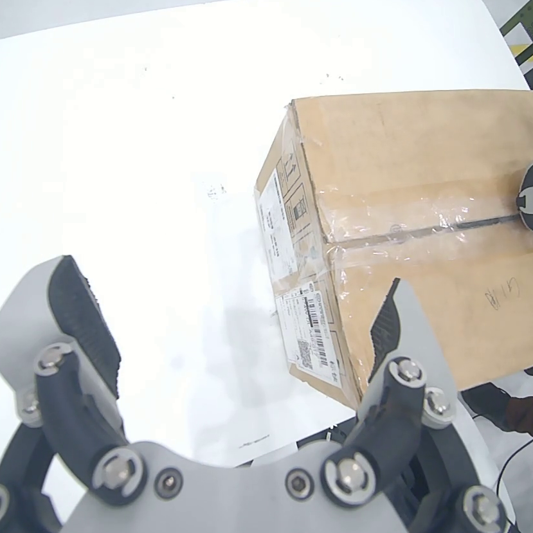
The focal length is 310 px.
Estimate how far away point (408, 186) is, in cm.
23.9
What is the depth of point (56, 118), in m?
0.371
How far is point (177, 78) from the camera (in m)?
0.402
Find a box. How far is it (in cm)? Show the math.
Pixel: (372, 189)
Edge pixels: (419, 92), (468, 386)
Apparent size = √((468 - 419)² + (386 - 92)²) = 298 px
True size ≈ 24.4 cm
Distance from the camera = focal length × true size / apparent size = 310 × 24.4 / 298 = 25.4 cm
